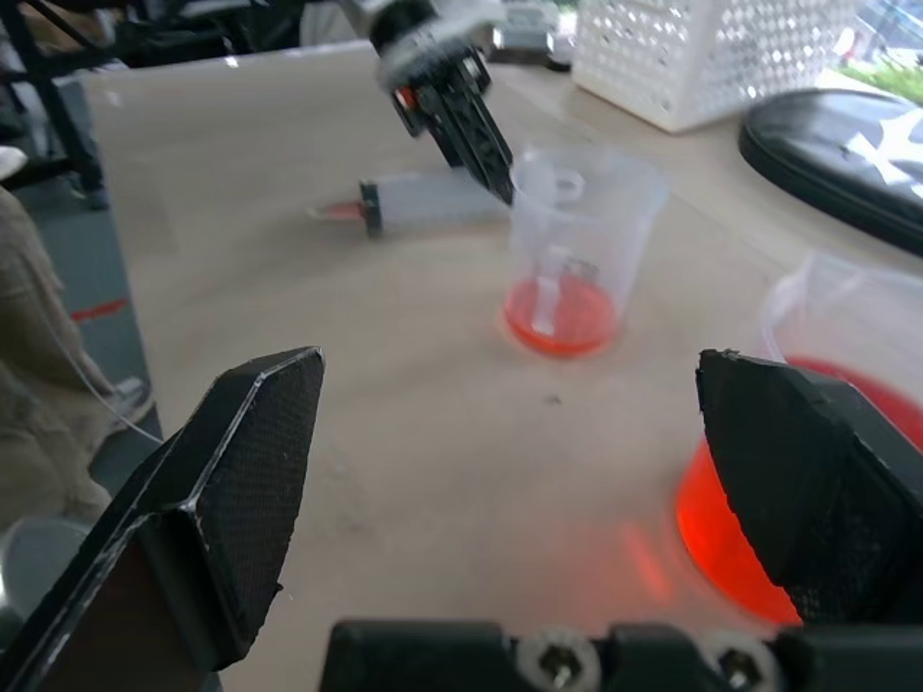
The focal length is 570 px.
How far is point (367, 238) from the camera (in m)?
0.37
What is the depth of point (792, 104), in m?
0.49
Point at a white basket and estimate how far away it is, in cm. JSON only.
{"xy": [684, 64], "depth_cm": 44.6}
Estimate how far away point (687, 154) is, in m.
0.46
